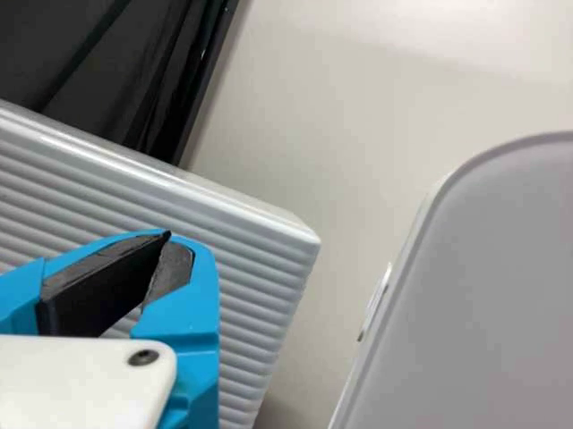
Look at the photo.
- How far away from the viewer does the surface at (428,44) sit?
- 74 centimeters
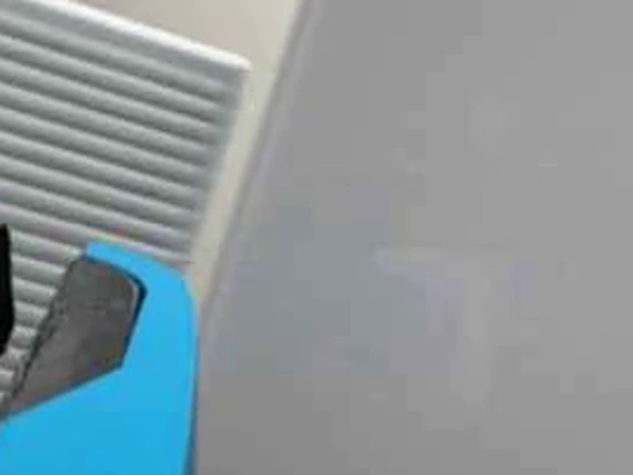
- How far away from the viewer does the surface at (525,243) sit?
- 24 centimeters
